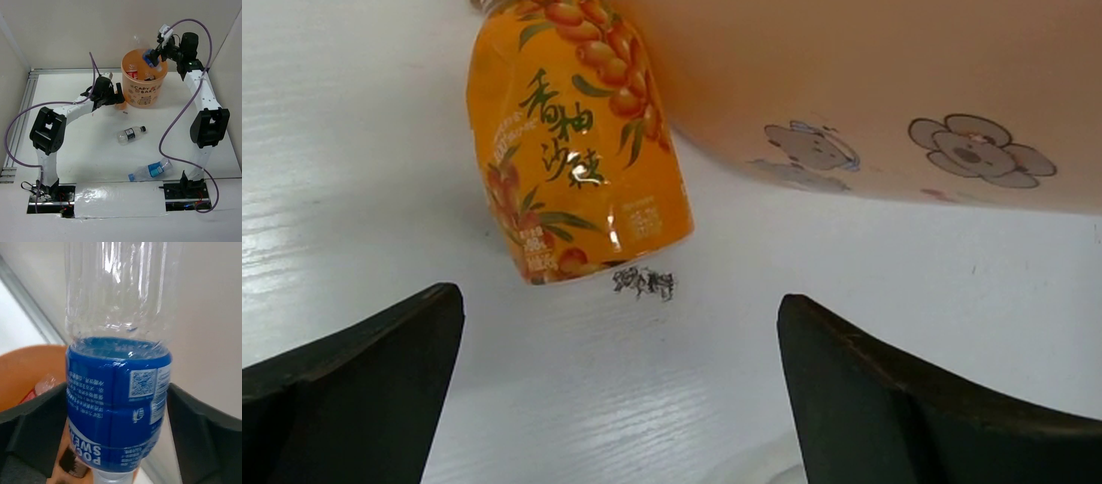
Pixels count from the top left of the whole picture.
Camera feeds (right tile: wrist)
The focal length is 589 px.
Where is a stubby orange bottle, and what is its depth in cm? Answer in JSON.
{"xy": [574, 142], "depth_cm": 17.1}
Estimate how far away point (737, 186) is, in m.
0.263
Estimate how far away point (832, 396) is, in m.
0.108
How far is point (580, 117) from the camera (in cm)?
17.0
